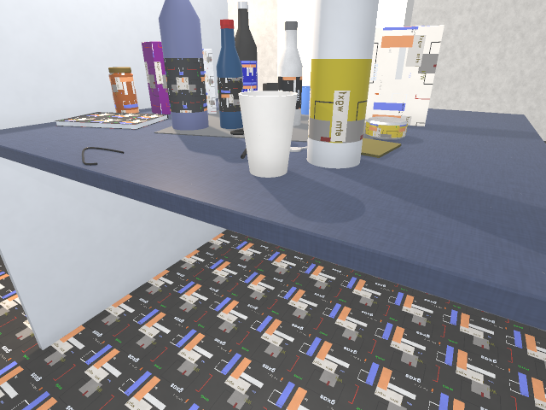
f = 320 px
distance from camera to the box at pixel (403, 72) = 30 inches
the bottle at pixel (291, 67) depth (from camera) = 29 inches
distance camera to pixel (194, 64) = 28 inches
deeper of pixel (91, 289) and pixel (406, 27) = pixel (91, 289)
